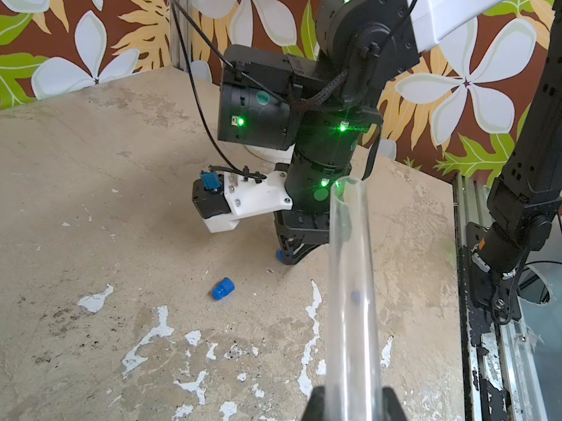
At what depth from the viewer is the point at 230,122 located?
26.7 cm

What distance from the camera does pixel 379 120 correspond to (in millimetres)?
281

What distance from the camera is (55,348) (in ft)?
1.030

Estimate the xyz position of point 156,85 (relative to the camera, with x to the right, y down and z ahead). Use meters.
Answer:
(-0.238, -0.235, 0.744)

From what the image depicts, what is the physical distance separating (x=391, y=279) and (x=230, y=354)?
0.741 feet

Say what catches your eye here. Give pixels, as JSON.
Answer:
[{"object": "clear test tube", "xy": [349, 288]}]

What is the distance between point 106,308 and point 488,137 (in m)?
0.718

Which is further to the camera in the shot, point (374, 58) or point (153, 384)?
point (153, 384)

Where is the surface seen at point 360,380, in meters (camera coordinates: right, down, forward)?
(0.018, 0.035, 0.069)

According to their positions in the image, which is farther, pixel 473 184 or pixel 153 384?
pixel 473 184

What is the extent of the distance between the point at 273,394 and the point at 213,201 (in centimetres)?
17.6

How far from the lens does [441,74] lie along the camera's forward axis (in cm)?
63.7

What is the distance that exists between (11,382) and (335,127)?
308 mm

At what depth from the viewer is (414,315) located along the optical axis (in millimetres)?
386

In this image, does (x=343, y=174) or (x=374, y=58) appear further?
(x=343, y=174)

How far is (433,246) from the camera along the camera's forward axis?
0.501m

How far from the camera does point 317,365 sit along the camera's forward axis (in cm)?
32.5

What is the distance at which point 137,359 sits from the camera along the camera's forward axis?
0.313 meters
